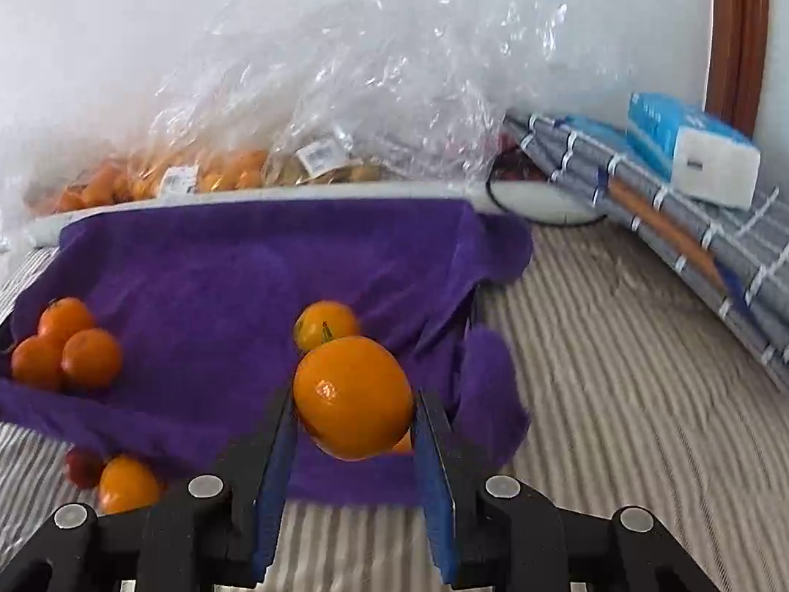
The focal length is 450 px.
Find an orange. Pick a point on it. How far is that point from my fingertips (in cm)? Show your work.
Where the fingertips would meet: pixel (355, 411), depth ≈ 12.9 cm
Orange: pixel (352, 407), depth ≈ 10.8 cm
Forward = object depth - fingertip depth = 10.8 - 12.9 = -2.1 cm
Right of the fingertips ≈ -0.1 cm
Down from the fingertips ≈ -0.7 cm
Straight-line distance = √(forward² + right² + down²) = √((-2.1)² + (-0.1)² + (-0.7)²) = 2.2 cm
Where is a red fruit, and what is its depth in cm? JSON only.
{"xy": [83, 468], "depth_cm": 18.9}
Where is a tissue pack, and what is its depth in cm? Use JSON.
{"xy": [694, 149], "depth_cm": 26.5}
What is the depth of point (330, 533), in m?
0.173
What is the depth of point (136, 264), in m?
0.353
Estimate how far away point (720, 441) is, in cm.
16.7
